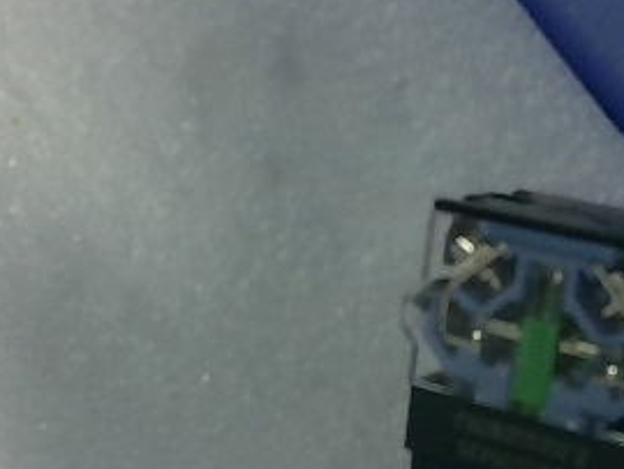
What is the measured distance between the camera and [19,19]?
0.162 m

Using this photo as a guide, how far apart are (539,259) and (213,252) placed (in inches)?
2.17

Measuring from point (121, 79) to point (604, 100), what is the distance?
0.236ft

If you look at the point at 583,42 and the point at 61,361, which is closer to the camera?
the point at 583,42

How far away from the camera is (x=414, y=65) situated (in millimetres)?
161

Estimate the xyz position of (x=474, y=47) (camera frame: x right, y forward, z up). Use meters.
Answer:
(0.025, 0.161, 0.028)

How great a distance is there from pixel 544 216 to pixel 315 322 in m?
0.045

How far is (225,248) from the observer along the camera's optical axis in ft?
0.541

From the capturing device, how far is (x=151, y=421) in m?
0.168

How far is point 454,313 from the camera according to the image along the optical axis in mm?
137

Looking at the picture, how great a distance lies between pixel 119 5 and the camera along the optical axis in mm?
162

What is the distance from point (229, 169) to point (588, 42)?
0.056 meters

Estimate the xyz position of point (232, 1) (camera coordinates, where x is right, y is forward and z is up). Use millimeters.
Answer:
(-12, 161, 34)

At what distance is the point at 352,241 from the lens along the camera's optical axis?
0.164 metres

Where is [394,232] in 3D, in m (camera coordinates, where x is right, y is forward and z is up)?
(0.013, 0.164, 0.000)

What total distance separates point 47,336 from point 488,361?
0.071 metres

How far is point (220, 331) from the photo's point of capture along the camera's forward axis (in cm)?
16.6

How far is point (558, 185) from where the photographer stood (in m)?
0.163
